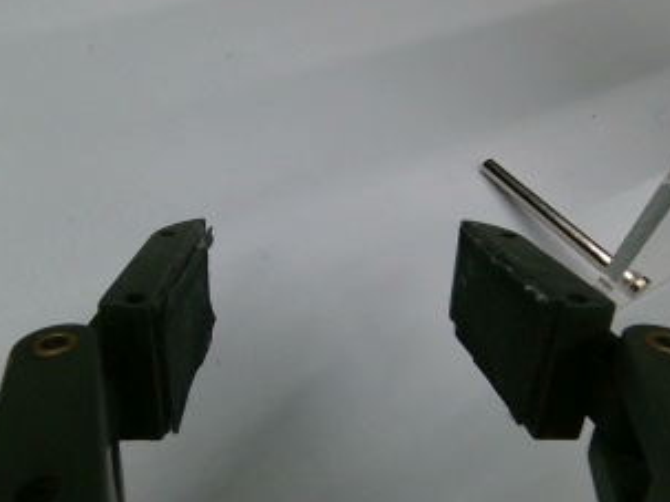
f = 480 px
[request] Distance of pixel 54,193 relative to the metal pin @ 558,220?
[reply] 18.3 cm
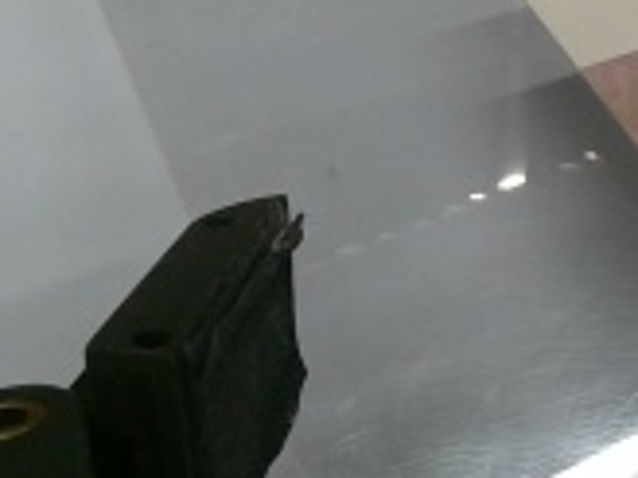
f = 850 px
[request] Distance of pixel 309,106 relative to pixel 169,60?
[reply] 2.8 cm
